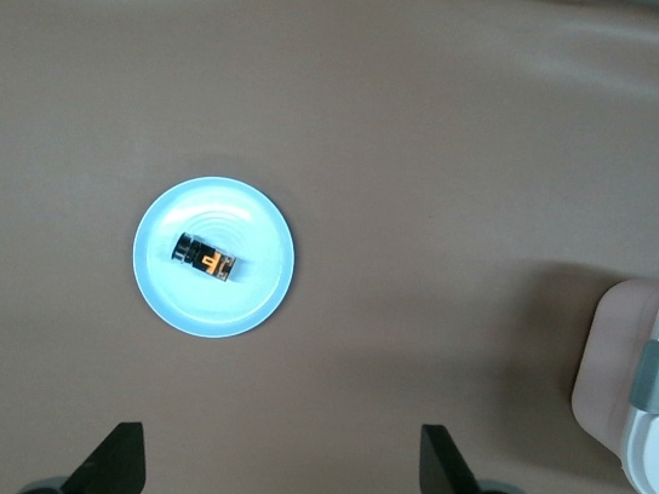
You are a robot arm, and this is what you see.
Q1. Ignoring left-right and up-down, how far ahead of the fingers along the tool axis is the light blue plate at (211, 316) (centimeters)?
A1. 39.5 cm

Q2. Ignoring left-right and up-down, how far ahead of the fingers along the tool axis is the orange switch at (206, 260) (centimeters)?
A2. 36.1 cm

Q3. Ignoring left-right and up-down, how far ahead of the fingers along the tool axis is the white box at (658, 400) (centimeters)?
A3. 25.0 cm

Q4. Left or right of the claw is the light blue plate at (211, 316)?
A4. left

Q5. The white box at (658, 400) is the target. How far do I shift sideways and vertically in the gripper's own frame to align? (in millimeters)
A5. right: 323 mm, then down: 75 mm

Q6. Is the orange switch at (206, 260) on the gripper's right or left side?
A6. left

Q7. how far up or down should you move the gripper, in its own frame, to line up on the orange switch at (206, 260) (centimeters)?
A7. up: 4.4 cm

